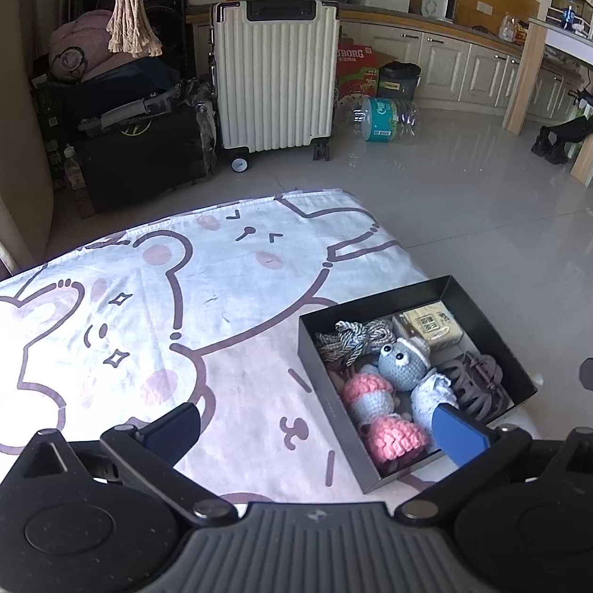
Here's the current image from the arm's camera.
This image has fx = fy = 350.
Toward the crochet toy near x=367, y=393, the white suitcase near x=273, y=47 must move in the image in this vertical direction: down.
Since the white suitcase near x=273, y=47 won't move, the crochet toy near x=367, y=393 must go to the left in the image to meet it.
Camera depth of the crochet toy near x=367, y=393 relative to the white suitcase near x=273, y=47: closer.
